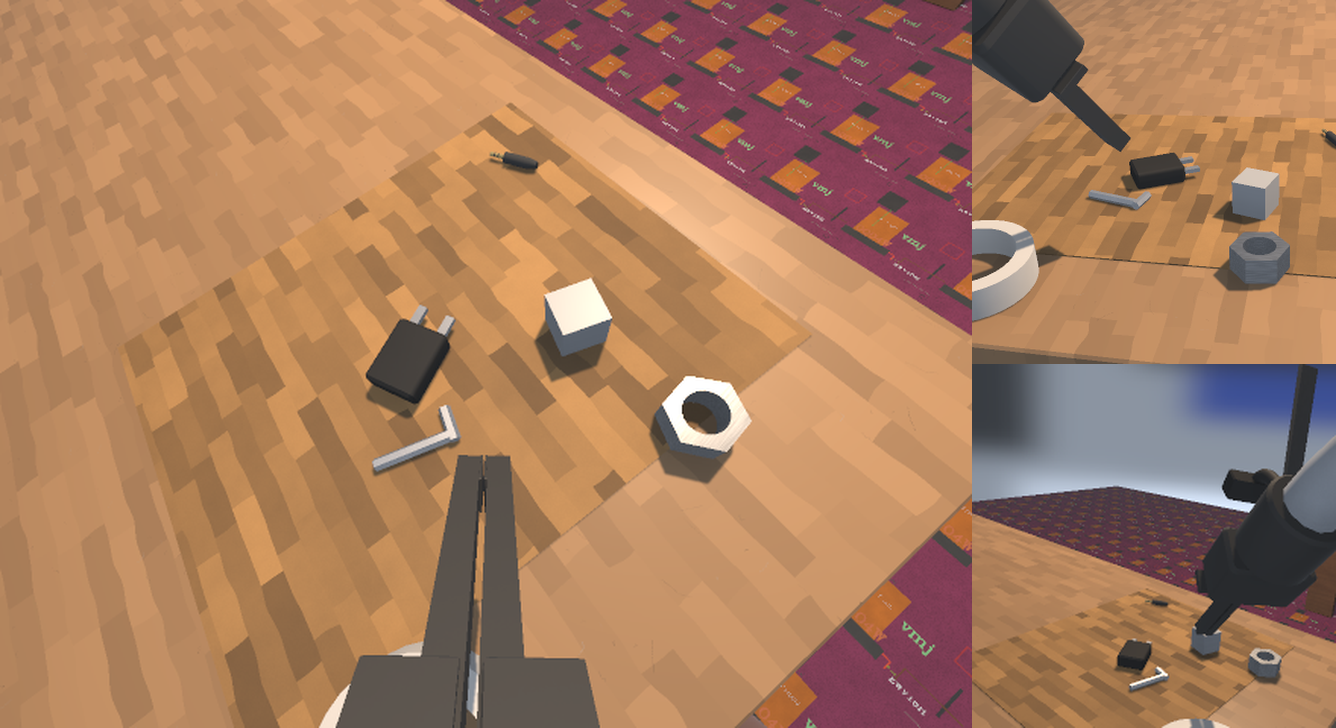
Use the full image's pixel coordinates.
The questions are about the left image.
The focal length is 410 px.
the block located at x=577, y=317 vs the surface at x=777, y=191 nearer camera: block located at x=577, y=317
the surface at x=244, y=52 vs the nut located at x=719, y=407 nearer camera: nut located at x=719, y=407
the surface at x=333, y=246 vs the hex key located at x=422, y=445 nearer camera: hex key located at x=422, y=445
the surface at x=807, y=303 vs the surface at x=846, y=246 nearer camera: surface at x=807, y=303
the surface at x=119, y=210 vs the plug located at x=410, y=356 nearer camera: plug located at x=410, y=356
